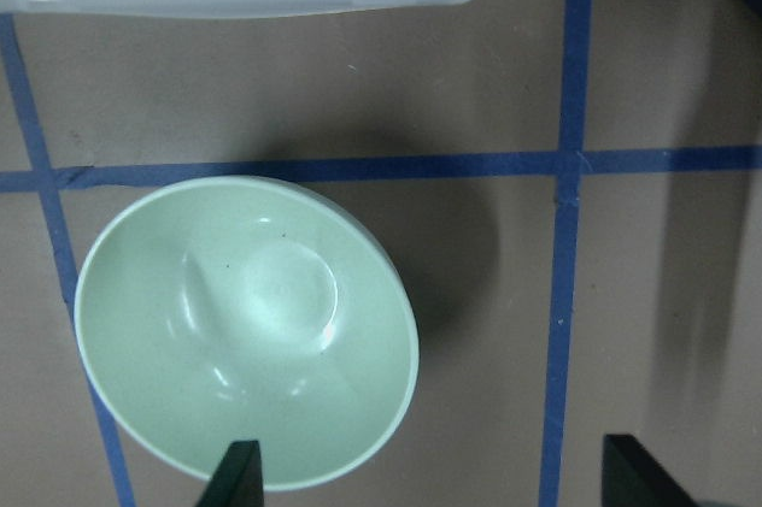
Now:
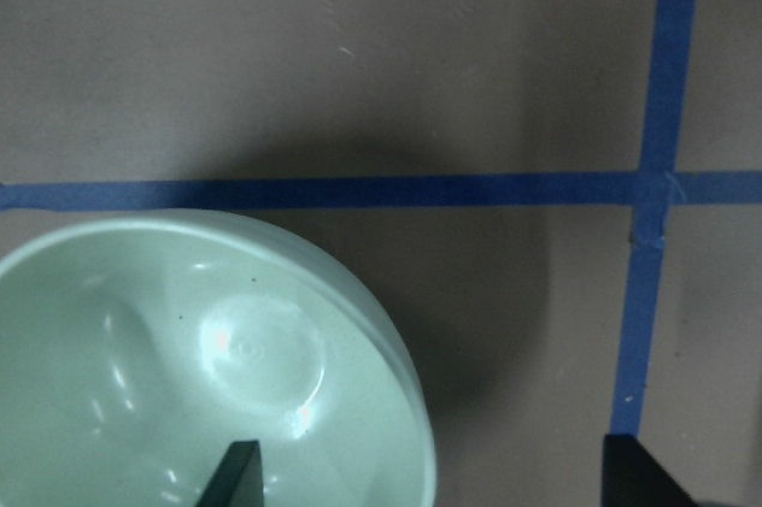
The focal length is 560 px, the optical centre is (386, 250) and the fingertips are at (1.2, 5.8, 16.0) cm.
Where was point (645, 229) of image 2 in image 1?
[565, 192]
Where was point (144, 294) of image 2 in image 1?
[202, 248]
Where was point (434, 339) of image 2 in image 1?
[417, 279]
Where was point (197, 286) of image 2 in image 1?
[240, 241]
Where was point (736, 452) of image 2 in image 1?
[641, 361]
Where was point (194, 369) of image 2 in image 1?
[237, 306]
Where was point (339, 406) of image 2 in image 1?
[348, 329]
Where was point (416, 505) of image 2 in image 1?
[402, 391]
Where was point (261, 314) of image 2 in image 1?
[287, 262]
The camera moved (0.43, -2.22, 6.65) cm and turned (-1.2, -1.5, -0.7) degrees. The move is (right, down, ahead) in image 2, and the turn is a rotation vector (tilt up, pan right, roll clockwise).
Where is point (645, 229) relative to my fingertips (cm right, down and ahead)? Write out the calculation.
In image 1: (565, 192)
Lens distortion: small
With the camera's turn undone = (565, 192) rotated by (1.2, 1.5, 0.7) degrees = (583, 182)
Disparity in x = 583 - 645 = -62 px
Pixels from centre = 583 - 386 = 197 px
Depth = (focal length · move right - pixels from centre · move ahead) / disparity = (560 · 0.43 - 197 · 6.65) / (-62) = (240.8 - 1310.05) / (-62) = -1069.25 / (-62) = 17.2 cm
Right of the camera = (x - centre x) · depth / focal length = (645 - 386) · 17.2 / 560 = 8.0 cm
Down from the camera = (y - centre y) · depth / focal length = (229 - 250) · 17.2 / 560 = -0.6 cm
Offset = (right, down, depth) - fingertips = (8.0, -0.6, 17.2) - (1.2, 5.8, 16.0) = (6.8, -6.4, 1.2) cm
Between the fingers? no
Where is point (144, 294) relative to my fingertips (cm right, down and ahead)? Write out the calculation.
In image 1: (202, 248)
Lens distortion: small
With the camera's turn undone = (202, 248) rotated by (1.2, 1.5, 0.7) degrees = (218, 234)
Disparity in x = 218 - 144 = 74 px
Pixels from centre = 218 - 386 = -168 px
Depth = (focal length · move right - pixels from centre · move ahead) / disparity = (560 · 0.43 - (-168) · 6.65) / 74 = (240.8 - (-1117.2)) / 74 = 1358 / 74 = 18.4 cm
Right of the camera = (x - centre x) · depth / focal length = (144 - 386) · 18.4 / 560 = -8.0 cm
Down from the camera = (y - centre y) · depth / focal length = (294 - 250) · 18.4 / 560 = 1.4 cm
Offset = (right, down, depth) - fingertips = (-8.0, 1.4, 18.4) - (1.2, 5.8, 16.0) = (-9.2, -4.4, 2.4) cm
Between the fingers? no
